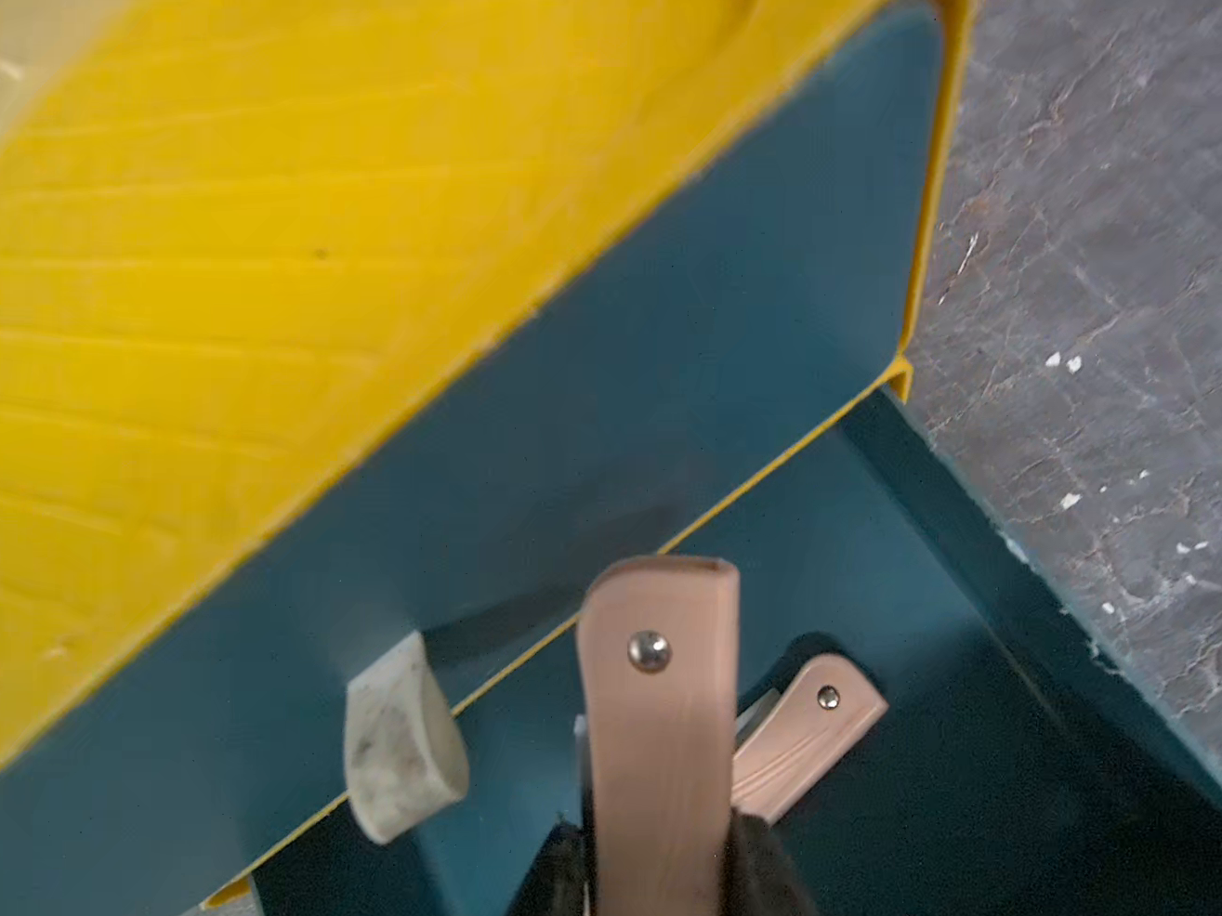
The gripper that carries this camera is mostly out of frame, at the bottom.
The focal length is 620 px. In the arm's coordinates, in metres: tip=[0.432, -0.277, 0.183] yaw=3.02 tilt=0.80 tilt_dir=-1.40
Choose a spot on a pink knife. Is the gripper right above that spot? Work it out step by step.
Pink knife: at (659, 750)
Spot straight below the gripper: (655, 864)
Gap right in the picture ≈ 0.008 m
Gap up in the picture ≈ 0.016 m
Picture right, in the arm's axes = (cos(yaw), sin(yaw)) = (cos(3.02), sin(3.02)) = (-0.993, 0.121)
Picture up, in the arm's axes = (-sin(yaw), cos(yaw)) = (-0.121, -0.993)
Move = gap right · picture right + gap up · picture up = 0.008 · (-0.993, 0.121) + 0.016 · (-0.121, -0.993) = (-0.010, -0.015) m
Target = tip + move = (0.432, -0.277) + (-0.010, -0.015) = (0.422, -0.292) m
Distance to move = √((-0.010)² + (-0.015)²) = 0.018 m
Lined up (within 0.02 m)? 0.018 < 0.02, so yes
